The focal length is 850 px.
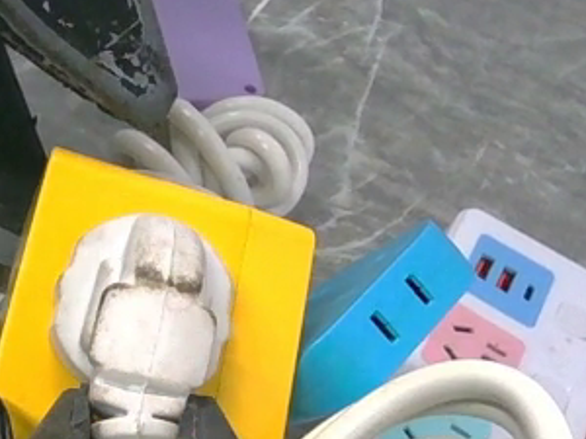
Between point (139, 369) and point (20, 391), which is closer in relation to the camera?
point (139, 369)

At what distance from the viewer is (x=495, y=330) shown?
335mm

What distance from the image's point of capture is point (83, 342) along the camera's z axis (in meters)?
0.130

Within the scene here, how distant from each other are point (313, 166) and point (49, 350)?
26.9 cm

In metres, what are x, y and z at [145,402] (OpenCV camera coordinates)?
(-0.022, 0.028, 0.125)

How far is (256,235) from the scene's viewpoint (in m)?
0.164

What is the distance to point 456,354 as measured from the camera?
0.323m

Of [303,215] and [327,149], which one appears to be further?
[327,149]

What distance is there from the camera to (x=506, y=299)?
13.68 inches

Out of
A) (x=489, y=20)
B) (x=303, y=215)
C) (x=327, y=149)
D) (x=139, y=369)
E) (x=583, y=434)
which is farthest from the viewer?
(x=489, y=20)

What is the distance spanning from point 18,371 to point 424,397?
0.072 m

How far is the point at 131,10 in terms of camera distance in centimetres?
17.2

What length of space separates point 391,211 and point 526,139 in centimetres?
10.5

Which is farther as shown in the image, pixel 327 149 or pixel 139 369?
pixel 327 149

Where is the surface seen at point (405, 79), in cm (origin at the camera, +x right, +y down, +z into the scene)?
(5.7, -7.3, 47.0)

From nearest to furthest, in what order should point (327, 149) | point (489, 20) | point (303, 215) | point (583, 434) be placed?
1. point (583, 434)
2. point (303, 215)
3. point (327, 149)
4. point (489, 20)

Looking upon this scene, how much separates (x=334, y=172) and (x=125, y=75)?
247 millimetres

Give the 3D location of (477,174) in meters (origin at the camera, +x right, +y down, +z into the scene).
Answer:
(0.089, -0.021, 0.438)

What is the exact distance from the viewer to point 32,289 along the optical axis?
15.1 cm

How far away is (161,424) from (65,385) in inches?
1.22

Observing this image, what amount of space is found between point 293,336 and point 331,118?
0.280m

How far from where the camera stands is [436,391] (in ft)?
0.470

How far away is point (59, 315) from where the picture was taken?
0.446ft
